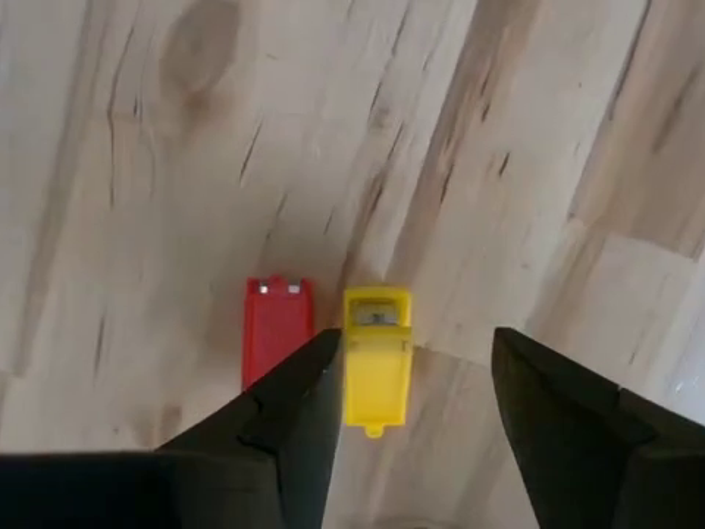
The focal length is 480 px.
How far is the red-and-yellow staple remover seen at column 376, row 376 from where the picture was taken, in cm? 11.2
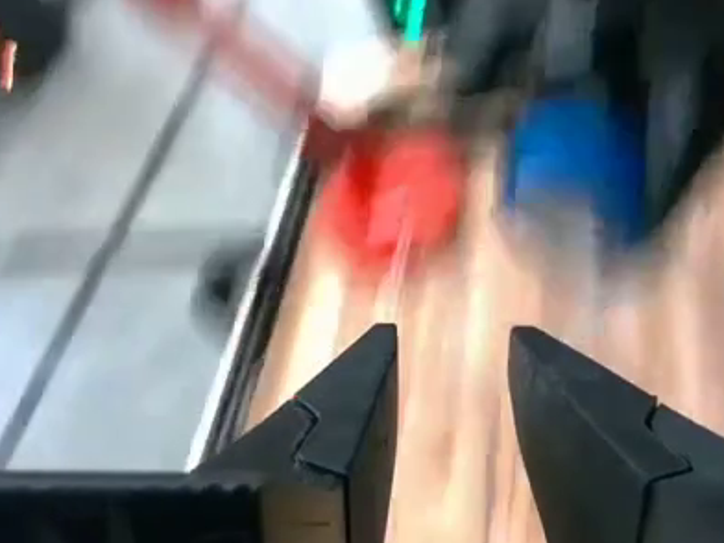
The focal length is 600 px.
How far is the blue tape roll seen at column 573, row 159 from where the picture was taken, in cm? 21.6
